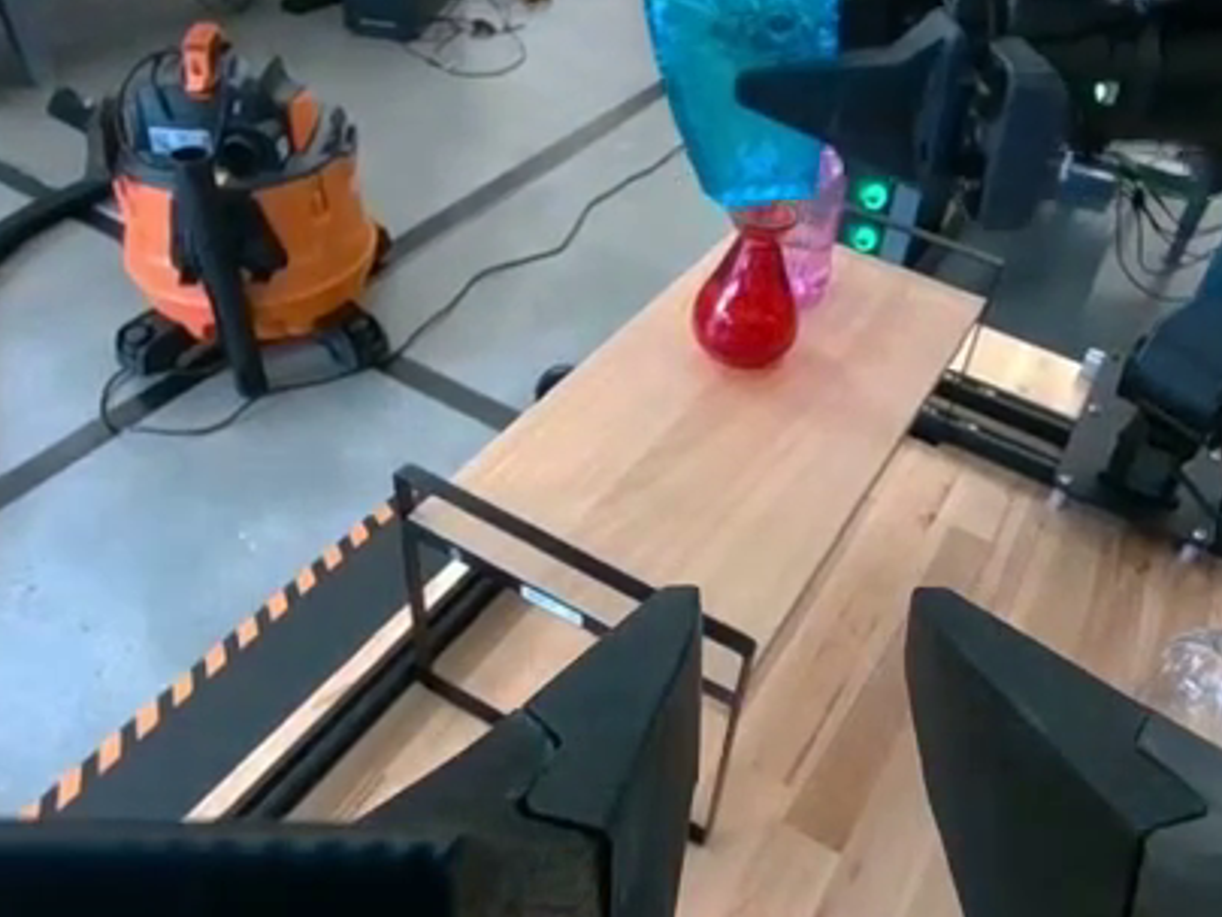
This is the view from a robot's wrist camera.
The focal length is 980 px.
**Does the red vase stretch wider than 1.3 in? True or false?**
true

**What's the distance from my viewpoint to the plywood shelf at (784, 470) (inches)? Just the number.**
22.5

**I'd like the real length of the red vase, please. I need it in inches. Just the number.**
3.4

